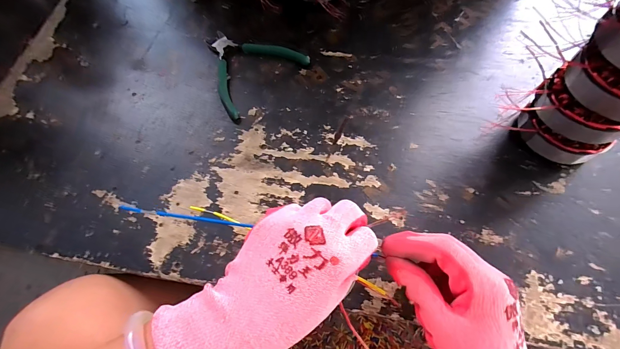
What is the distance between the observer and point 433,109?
0.388m

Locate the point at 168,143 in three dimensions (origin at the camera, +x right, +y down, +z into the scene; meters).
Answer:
(-0.178, -0.038, 0.374)

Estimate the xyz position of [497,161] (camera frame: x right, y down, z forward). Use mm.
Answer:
(221, -16, 351)

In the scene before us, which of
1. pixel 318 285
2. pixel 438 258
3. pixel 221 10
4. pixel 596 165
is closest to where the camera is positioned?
pixel 318 285

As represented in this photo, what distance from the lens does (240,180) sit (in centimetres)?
35.3

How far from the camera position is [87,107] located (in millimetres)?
401

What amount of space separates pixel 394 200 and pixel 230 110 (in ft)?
0.767

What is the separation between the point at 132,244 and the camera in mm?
324

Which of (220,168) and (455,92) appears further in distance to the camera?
(455,92)

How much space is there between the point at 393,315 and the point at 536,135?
252mm

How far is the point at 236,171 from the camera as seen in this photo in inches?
14.09

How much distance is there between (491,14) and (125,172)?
21.64 inches

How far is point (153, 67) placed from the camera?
1.406 ft

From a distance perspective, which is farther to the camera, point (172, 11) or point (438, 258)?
point (172, 11)

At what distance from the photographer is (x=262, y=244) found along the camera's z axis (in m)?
0.198

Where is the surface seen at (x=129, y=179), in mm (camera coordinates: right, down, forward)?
(-215, 6, 355)

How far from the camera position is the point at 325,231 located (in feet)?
0.652

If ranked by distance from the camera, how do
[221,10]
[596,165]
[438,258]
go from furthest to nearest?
1. [221,10]
2. [596,165]
3. [438,258]

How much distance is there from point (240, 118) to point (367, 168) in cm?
17.4

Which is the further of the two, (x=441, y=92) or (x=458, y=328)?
(x=441, y=92)

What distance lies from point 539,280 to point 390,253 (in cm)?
17.6

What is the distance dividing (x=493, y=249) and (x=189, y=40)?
0.480 m

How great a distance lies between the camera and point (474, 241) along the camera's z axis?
0.311m
